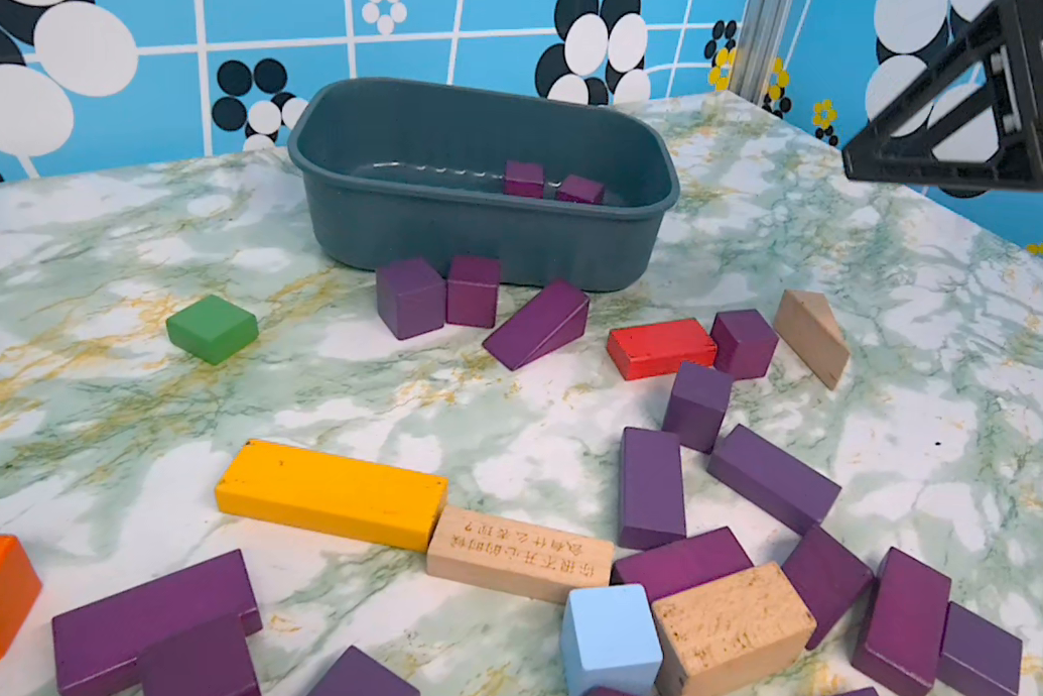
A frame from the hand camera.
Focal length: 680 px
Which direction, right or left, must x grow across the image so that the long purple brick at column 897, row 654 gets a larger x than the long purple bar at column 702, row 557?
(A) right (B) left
(A) right
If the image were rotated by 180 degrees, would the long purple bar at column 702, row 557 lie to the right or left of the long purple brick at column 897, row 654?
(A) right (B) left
(A) right
